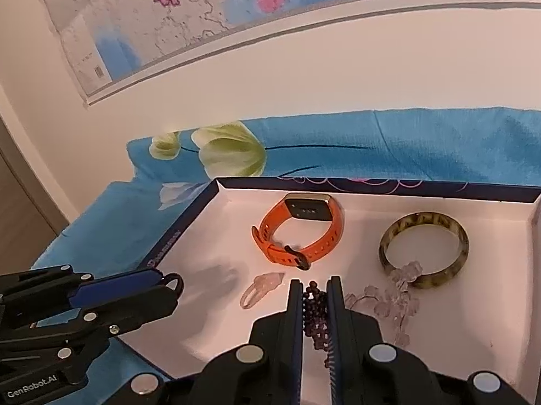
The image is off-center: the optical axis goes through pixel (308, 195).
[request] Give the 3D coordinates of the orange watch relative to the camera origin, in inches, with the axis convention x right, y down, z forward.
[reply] [0.0, 0.0, 10.7]
